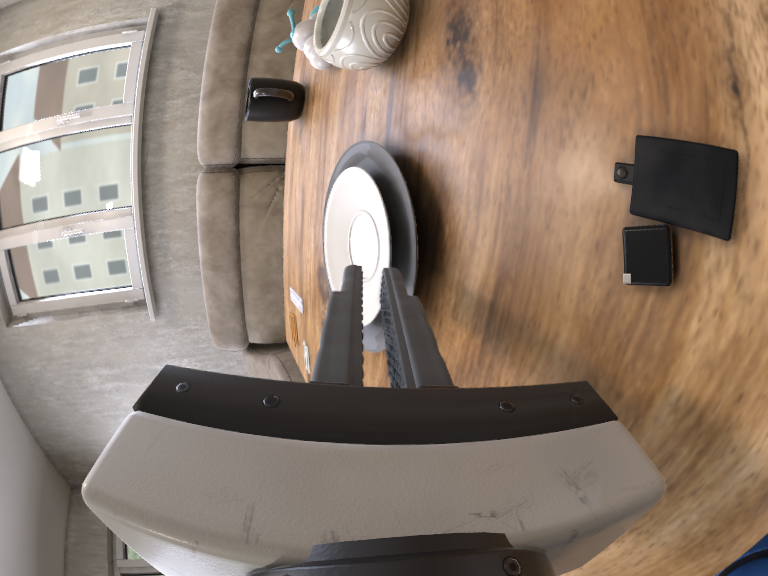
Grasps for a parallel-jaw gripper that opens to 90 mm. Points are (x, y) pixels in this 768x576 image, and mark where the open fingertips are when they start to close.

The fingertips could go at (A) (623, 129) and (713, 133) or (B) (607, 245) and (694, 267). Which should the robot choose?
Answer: B

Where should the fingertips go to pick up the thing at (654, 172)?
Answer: [[623, 307], [709, 115]]

